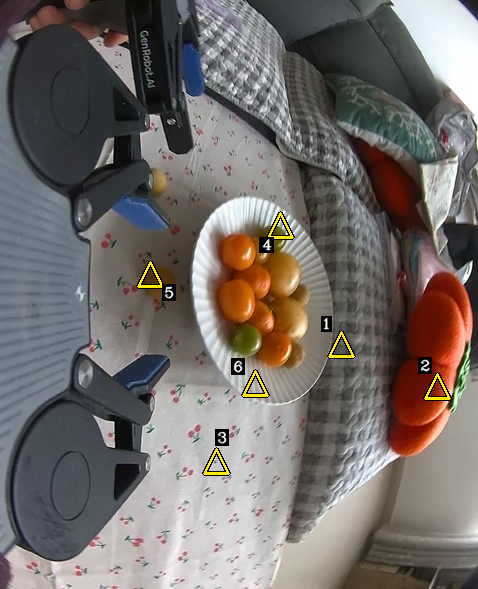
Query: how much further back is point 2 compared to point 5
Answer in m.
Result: 0.10
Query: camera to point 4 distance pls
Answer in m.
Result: 0.31
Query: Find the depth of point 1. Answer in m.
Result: 0.34
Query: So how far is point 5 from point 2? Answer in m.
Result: 0.43
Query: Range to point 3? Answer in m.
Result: 0.23
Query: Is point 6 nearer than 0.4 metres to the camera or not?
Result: yes
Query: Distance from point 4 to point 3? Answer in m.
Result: 0.27
